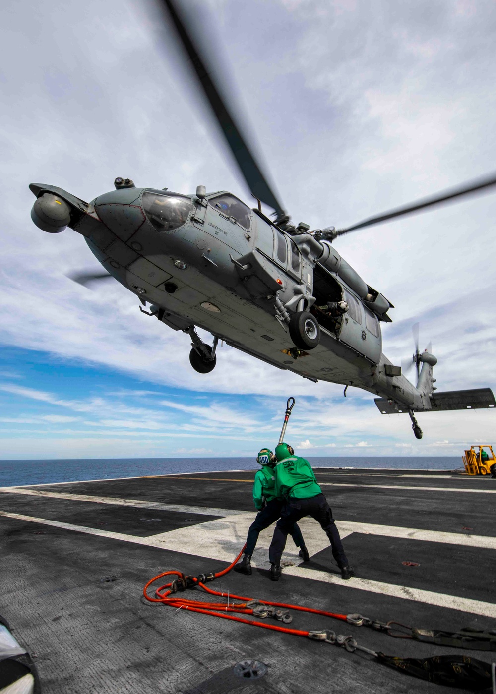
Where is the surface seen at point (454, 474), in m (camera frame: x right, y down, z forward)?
(11.65, 7.19, 20.06)

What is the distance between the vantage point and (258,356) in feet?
40.7

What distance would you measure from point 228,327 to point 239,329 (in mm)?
355

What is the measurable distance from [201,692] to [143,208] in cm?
793

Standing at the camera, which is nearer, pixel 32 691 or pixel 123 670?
pixel 32 691

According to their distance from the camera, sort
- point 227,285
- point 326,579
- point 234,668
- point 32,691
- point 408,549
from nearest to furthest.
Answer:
point 32,691, point 234,668, point 326,579, point 408,549, point 227,285

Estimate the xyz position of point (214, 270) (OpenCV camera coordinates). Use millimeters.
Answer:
(-808, -1850, 8570)

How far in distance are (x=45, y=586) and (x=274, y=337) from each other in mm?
7872

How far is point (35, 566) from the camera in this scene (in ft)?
17.7

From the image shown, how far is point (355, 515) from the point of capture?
8.50 metres

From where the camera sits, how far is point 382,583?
4395mm

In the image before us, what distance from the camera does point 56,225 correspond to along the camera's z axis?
7.52 meters

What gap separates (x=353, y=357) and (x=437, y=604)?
9592 millimetres

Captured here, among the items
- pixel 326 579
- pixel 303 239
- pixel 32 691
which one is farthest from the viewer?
pixel 303 239

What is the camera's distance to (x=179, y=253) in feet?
26.9

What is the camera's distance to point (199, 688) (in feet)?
8.25

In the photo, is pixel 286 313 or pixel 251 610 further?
pixel 286 313

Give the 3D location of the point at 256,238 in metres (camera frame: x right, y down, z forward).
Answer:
(0.22, -2.87, 9.40)

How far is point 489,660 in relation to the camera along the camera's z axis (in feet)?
8.91

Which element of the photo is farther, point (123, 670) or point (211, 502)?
point (211, 502)

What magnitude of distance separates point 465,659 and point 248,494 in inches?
442

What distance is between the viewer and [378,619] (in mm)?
3490

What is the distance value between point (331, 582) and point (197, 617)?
5.90 ft
